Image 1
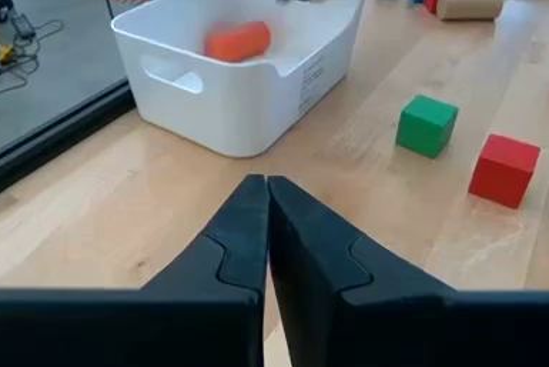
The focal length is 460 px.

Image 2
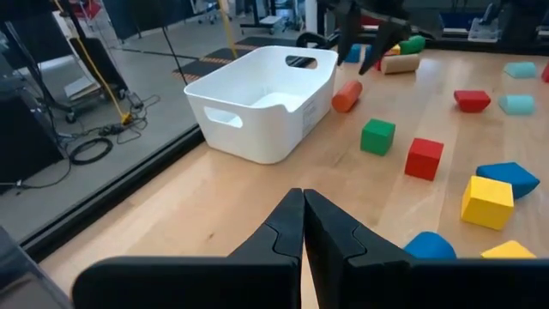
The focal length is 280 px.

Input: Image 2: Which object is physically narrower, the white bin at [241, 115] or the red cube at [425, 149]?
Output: the red cube
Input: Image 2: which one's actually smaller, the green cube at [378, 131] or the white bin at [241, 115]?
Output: the green cube
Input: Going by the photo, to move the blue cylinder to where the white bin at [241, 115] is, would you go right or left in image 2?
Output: left
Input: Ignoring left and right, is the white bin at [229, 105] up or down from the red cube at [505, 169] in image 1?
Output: up
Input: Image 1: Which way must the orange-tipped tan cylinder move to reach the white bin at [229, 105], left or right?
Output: left
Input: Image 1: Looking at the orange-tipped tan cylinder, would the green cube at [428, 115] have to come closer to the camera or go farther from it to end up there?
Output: farther
